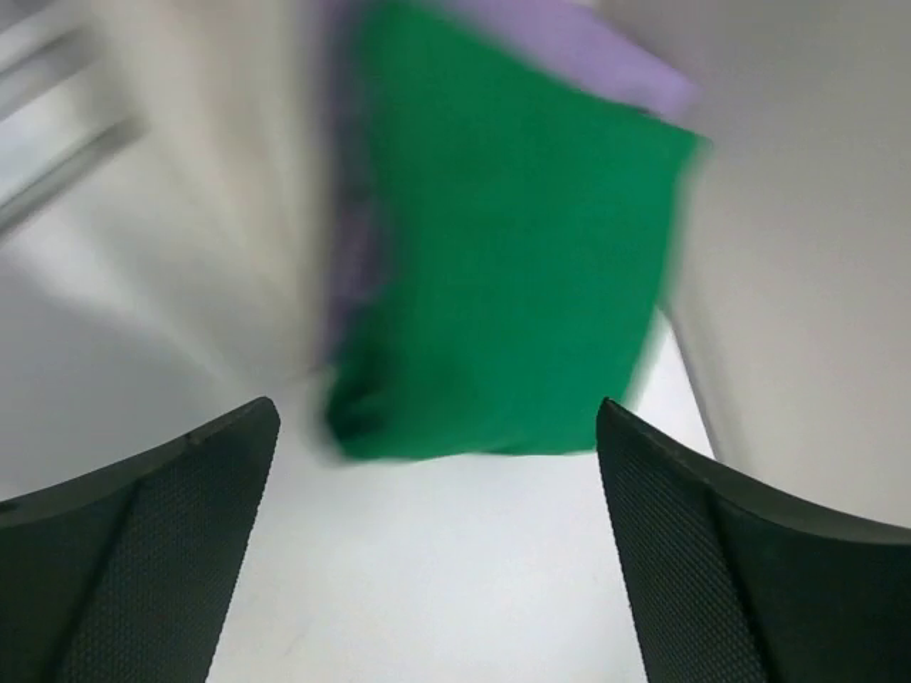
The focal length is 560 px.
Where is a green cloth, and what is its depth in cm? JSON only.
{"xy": [527, 188], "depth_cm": 24.7}
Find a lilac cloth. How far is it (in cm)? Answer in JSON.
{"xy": [558, 36], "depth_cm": 26.3}
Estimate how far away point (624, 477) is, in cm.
12.4
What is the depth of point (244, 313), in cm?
23.6
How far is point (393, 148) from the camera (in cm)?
20.1
